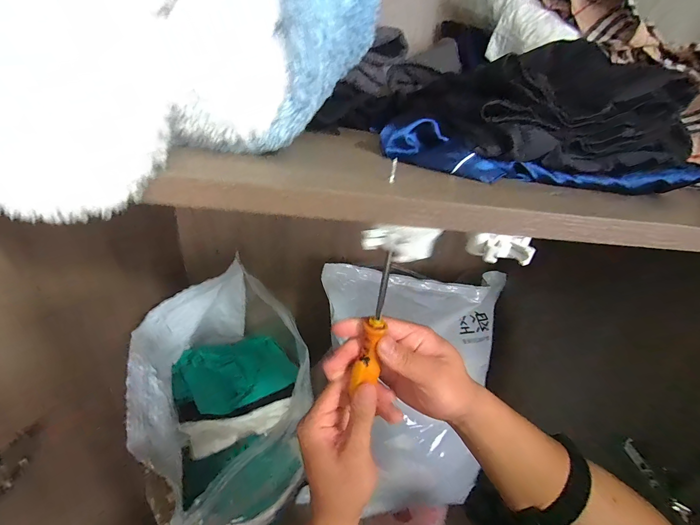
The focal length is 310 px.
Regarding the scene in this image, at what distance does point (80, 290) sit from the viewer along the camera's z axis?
45.1 cm

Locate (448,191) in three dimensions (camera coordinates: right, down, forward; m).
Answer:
(0.079, -0.057, 0.247)

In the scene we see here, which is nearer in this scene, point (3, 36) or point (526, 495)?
point (3, 36)

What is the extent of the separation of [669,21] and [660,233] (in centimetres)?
48.9

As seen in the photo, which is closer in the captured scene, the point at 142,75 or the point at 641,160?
the point at 142,75

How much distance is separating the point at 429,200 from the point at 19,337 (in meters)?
0.48

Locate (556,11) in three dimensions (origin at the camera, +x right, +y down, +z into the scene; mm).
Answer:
(283, -344, 423)

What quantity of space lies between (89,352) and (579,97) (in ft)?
2.58

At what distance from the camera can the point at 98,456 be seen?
1.856 feet

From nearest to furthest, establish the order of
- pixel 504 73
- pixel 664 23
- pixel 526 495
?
pixel 504 73 < pixel 526 495 < pixel 664 23

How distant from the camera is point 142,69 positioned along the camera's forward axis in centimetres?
18.6

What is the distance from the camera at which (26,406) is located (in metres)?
0.39

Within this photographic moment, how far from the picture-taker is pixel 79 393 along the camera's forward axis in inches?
19.23

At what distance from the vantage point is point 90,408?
1.717ft

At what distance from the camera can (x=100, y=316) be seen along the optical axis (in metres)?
0.51

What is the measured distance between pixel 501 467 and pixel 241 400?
496 millimetres

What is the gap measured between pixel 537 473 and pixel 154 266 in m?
0.72

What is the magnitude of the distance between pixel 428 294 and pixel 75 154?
0.71 metres

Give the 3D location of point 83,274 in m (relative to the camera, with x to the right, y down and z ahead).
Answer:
(-0.391, 0.017, 0.453)

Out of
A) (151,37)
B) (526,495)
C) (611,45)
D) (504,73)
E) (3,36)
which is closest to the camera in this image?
(3,36)

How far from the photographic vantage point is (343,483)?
25.7 centimetres

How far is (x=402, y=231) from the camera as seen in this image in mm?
192
